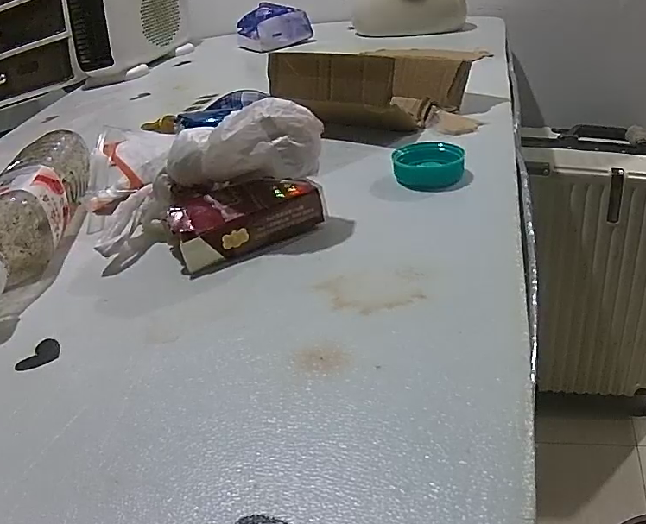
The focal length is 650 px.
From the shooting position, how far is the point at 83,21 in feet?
3.081

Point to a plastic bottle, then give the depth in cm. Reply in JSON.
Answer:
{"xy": [16, 217], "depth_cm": 38.0}

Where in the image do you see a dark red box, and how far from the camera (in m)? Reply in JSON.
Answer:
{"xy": [249, 221], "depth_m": 0.374}

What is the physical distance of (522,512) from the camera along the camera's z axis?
18.9 centimetres

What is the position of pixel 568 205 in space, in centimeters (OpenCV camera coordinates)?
(39.0, -10.4, 100.0)

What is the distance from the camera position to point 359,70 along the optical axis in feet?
1.633

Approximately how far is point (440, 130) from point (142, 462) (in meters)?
0.379

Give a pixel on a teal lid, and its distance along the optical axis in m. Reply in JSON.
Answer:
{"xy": [427, 166], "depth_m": 0.418}

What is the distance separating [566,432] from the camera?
1172 millimetres

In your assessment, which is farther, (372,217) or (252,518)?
(372,217)

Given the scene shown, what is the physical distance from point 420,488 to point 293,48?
0.861 metres

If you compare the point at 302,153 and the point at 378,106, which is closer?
the point at 302,153

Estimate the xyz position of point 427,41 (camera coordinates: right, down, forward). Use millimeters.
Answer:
(137, -331, 906)

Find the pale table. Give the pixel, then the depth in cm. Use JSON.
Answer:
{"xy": [123, 467], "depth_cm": 23.9}

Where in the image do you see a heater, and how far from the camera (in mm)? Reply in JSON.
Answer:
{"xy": [128, 10], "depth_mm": 958}

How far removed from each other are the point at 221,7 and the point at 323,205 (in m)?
0.932

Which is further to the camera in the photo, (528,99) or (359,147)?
(528,99)

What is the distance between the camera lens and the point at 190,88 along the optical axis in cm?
83.0

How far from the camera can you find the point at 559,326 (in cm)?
112.1

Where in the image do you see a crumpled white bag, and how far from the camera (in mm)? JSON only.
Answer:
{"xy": [249, 140], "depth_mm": 364}

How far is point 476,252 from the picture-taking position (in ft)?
1.125

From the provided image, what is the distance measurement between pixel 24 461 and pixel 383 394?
16.0cm

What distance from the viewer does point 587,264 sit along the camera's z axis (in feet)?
3.421
